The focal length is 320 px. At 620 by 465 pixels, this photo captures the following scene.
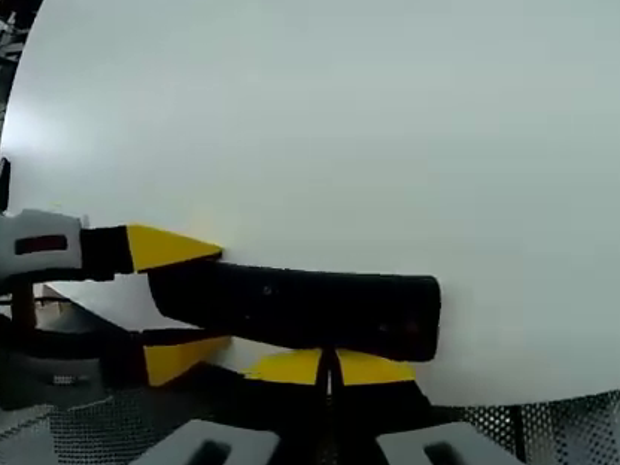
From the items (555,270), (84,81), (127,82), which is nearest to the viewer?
(555,270)

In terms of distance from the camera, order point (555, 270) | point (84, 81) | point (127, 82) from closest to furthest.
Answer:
point (555, 270)
point (127, 82)
point (84, 81)

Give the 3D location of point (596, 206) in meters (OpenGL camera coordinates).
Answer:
(0.120, 0.008, -0.092)

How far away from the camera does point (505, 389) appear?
10.9 centimetres

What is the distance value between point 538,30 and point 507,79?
0.036m

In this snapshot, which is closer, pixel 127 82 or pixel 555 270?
pixel 555 270

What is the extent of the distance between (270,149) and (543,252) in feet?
0.437

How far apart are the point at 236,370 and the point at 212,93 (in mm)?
157

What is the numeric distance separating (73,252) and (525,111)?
0.664 feet

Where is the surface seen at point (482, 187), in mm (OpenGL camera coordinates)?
(69, 18, -113)

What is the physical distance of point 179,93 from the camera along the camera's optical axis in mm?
175

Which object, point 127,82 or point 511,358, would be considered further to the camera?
point 127,82

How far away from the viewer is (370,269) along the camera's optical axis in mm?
133

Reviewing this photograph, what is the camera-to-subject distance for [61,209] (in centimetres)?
25.2

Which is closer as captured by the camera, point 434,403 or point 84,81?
point 434,403

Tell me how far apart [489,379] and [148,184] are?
0.222m

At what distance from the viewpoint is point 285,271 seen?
133 mm

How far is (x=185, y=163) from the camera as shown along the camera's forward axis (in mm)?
173

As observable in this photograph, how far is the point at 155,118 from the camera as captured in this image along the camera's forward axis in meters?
0.185

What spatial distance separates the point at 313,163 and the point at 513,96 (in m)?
0.095

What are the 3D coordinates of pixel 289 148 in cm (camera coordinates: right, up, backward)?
(-1.0, 4.0, -14.6)

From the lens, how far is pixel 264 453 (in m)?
0.054

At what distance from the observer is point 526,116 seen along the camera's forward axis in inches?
4.04
